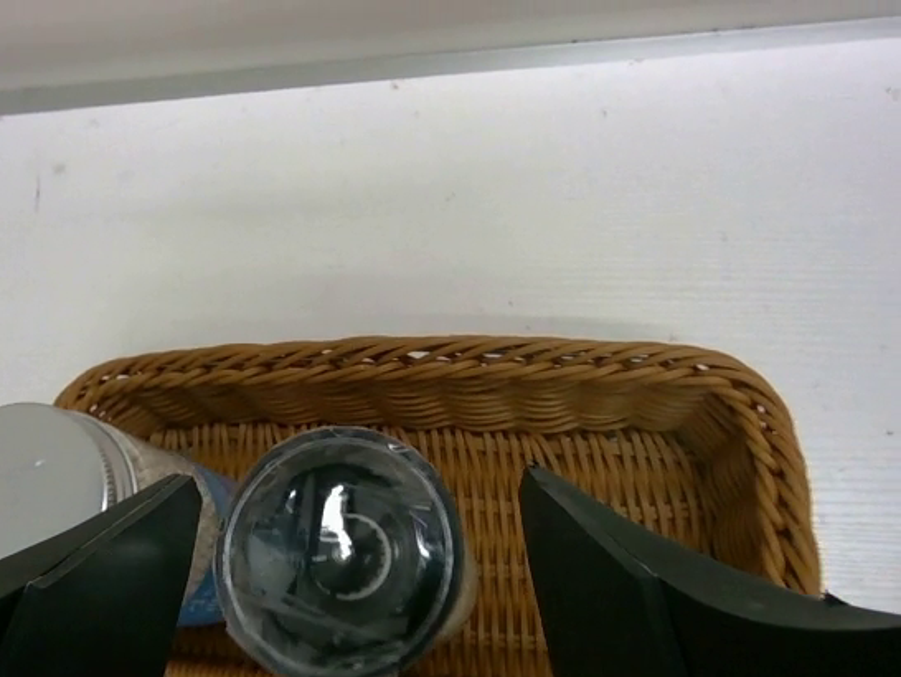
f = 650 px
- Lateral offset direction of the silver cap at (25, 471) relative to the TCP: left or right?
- left
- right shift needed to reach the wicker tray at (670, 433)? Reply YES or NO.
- YES
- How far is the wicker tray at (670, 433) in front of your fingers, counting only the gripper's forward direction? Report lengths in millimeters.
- roughly 81 mm
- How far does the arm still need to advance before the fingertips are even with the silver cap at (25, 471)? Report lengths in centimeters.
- roughly 1 cm
